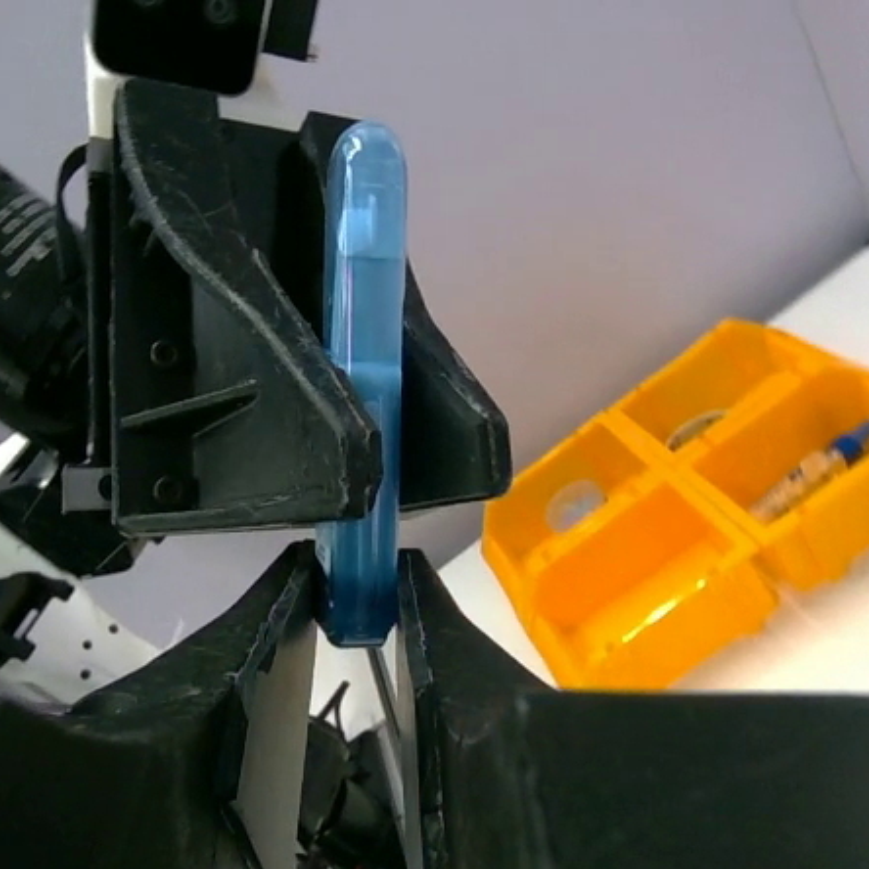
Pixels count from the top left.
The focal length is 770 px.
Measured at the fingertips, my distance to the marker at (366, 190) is 68mm.
